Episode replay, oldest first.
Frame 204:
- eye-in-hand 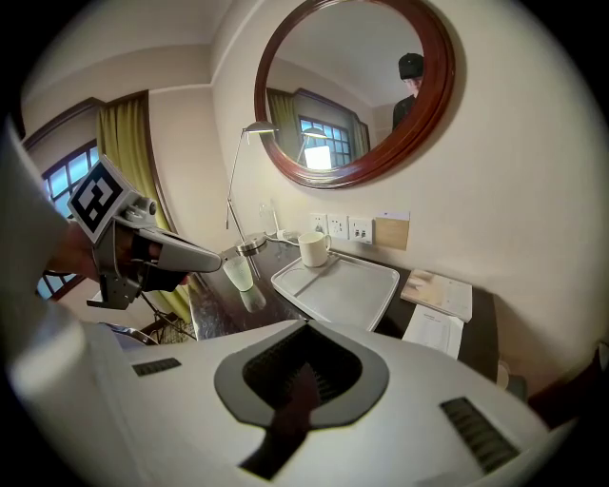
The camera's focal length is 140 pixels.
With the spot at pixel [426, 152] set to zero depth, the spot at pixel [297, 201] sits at 40.2 centimetres.
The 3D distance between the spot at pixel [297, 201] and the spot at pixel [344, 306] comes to 49.7 centimetres.
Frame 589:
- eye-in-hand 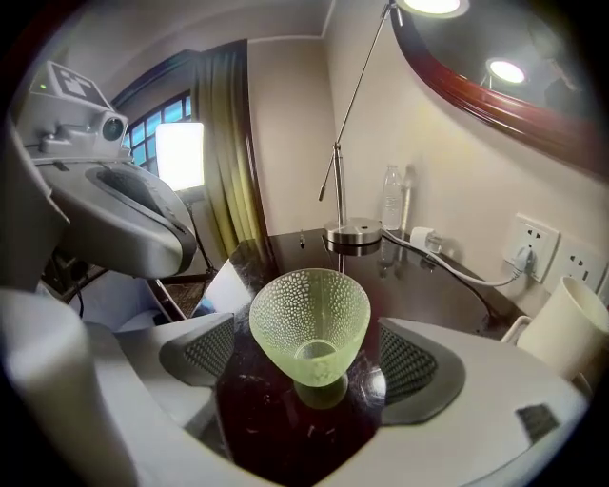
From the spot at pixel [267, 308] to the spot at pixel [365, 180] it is 70.8 centimetres.
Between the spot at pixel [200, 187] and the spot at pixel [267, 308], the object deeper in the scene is the spot at pixel [200, 187].
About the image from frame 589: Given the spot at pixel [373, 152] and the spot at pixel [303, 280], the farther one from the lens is the spot at pixel [373, 152].
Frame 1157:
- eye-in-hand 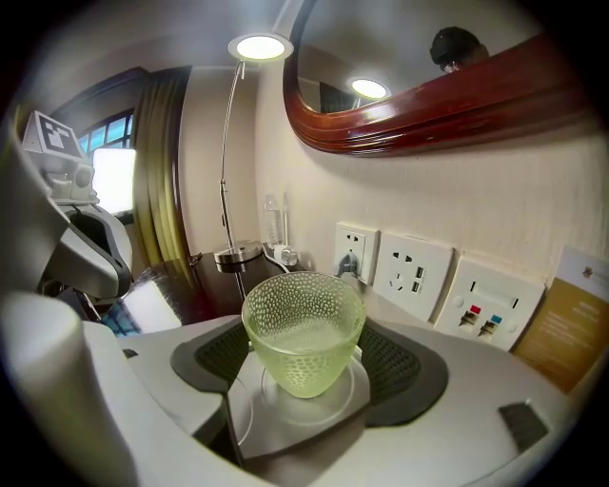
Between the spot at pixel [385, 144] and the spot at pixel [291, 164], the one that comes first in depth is the spot at pixel [385, 144].
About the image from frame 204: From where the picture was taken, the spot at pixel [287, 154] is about 54.7 centimetres away.
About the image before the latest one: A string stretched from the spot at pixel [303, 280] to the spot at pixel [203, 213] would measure 140.7 centimetres.
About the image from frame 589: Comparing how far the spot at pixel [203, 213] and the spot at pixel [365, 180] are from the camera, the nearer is the spot at pixel [365, 180].
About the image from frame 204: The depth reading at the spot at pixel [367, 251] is 48.0 centimetres.
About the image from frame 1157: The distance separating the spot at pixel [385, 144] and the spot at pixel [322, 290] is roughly 16.8 centimetres.
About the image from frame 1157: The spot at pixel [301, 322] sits 10.5 centimetres from the camera.
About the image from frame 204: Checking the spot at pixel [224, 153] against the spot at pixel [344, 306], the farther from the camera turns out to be the spot at pixel [224, 153].
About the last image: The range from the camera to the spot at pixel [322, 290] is 10.1 centimetres.
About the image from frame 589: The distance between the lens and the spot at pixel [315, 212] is 104.9 centimetres.
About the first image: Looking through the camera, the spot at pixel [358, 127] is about 31.4 centimetres away.
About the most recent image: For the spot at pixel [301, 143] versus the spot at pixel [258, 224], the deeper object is the spot at pixel [258, 224].
